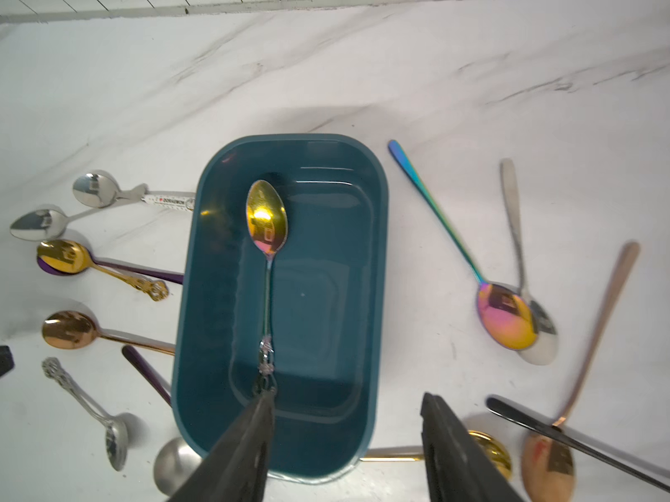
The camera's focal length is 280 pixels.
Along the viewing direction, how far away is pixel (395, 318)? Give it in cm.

26 centimetres.

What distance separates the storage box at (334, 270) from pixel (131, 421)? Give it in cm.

27 centimetres.

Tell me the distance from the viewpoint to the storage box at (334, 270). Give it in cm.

28 centimetres.

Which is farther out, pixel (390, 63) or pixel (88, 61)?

Pixel (88, 61).

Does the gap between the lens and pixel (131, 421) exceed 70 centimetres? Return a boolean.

False

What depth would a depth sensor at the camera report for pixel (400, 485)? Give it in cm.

24 centimetres.

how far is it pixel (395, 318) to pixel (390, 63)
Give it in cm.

25 centimetres.

